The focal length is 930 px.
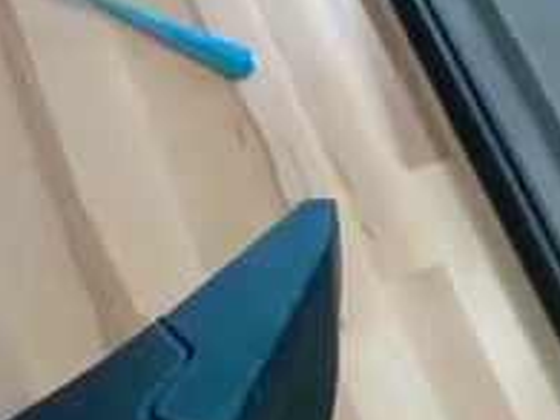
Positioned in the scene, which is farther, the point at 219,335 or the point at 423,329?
the point at 423,329

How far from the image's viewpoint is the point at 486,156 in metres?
0.53

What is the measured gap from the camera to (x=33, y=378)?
38.3 centimetres

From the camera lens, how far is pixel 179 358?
0.07m

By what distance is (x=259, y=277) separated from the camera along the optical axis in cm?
8.5

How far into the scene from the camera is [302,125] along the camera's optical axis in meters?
0.49

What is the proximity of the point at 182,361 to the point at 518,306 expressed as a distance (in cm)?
46.0

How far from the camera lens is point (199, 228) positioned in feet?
1.45

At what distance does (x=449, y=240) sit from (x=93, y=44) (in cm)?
21.0

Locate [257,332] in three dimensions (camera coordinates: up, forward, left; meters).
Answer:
(-0.009, 0.075, 0.001)

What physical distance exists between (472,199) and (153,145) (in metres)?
0.18

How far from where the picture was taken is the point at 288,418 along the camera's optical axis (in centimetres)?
7.7

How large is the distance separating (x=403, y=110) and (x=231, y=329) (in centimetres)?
46.6

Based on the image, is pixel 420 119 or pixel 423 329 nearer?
pixel 423 329

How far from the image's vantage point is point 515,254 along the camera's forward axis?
52.2cm

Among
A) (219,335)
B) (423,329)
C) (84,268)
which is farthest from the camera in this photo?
(423,329)

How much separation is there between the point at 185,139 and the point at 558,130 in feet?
5.24

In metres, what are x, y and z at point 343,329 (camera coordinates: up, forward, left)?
(-0.056, 0.454, -0.031)

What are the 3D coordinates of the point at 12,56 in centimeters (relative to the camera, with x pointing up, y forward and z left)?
(7.0, 43.5, 11.9)

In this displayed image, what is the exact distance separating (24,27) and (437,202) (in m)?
0.23

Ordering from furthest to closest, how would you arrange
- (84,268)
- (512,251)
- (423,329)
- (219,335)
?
(512,251)
(423,329)
(84,268)
(219,335)

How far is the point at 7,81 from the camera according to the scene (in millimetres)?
428
